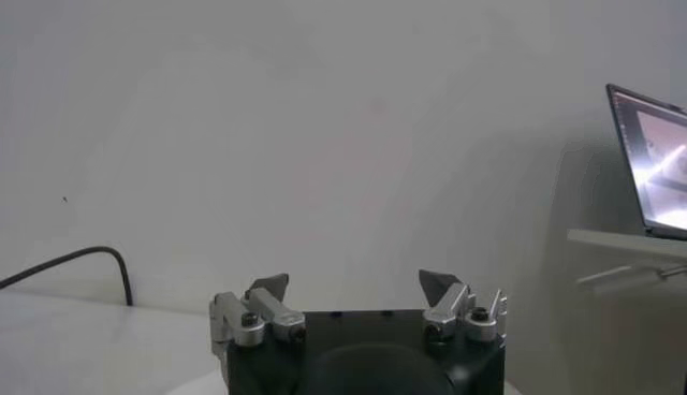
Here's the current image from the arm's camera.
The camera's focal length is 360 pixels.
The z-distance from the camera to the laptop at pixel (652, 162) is 55.8cm.
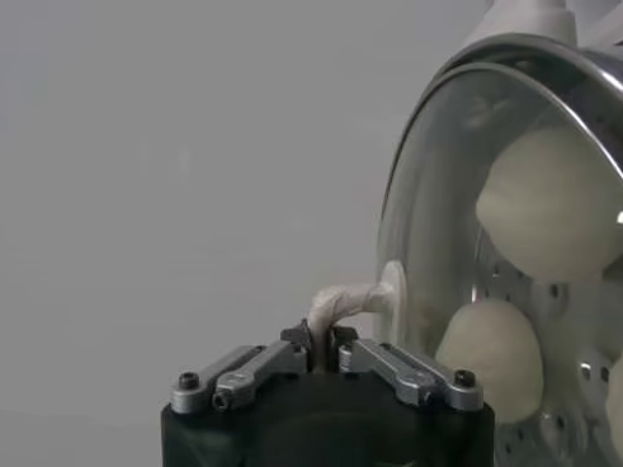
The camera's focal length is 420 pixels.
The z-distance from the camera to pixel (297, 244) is 56.9cm.
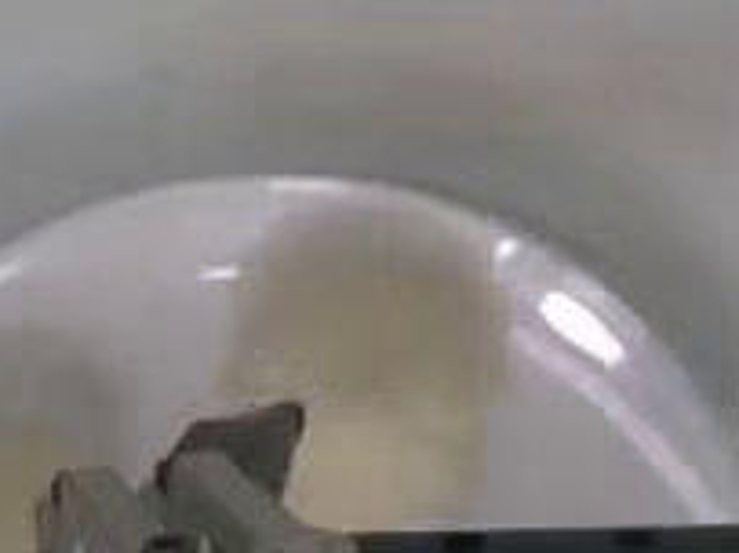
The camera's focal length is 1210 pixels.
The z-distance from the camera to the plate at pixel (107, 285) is 37.1cm.
